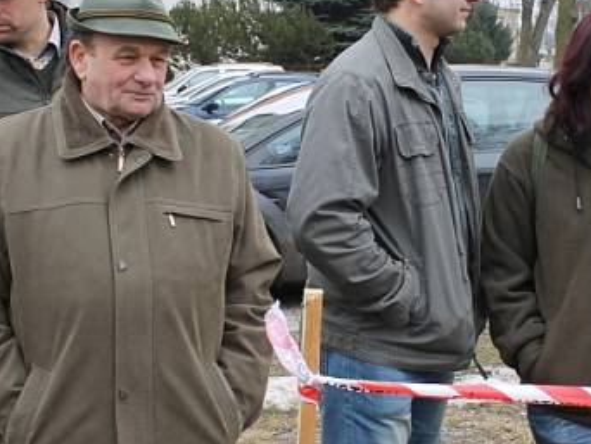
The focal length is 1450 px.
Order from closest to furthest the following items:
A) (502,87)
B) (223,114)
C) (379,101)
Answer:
(379,101), (502,87), (223,114)

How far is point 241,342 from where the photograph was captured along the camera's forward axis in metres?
3.29

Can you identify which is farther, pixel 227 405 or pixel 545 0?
pixel 545 0

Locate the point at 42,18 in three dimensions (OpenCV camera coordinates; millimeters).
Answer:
(-725, -584, 4221)

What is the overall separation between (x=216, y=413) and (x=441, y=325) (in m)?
0.88

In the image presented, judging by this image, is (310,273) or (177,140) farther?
(310,273)

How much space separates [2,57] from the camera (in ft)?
13.8

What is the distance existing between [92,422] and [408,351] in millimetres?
1064

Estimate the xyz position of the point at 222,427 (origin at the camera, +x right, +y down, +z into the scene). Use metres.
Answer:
(-0.16, 0.45, 3.15)

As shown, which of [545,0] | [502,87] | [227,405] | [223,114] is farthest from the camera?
[545,0]

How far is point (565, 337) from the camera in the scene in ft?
12.5

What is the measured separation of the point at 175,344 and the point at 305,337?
1.54 feet

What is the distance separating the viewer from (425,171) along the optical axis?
150 inches

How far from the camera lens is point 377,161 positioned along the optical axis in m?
3.79

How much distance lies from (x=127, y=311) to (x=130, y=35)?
59cm

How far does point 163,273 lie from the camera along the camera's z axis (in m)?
3.07

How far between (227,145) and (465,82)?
7985mm

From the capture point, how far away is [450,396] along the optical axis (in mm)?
3804

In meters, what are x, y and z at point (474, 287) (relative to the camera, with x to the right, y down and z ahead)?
(0.50, 0.18, 4.05)

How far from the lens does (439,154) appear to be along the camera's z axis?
153 inches

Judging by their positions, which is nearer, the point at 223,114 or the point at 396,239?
the point at 396,239

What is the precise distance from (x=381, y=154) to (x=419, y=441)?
84 centimetres

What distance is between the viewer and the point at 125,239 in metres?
3.05
